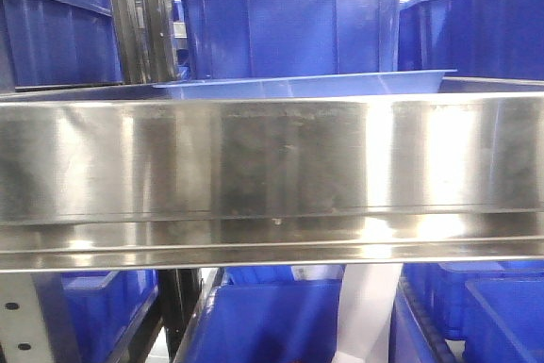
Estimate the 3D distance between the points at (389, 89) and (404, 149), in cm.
25.9
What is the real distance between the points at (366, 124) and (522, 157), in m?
0.09
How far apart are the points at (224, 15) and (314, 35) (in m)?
0.14
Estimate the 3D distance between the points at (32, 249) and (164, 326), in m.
1.00
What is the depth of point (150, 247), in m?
0.31
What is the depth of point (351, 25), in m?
0.73
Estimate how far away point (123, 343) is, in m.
0.97
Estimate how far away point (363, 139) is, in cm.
26.1
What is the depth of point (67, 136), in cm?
25.8
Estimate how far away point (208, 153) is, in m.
0.26
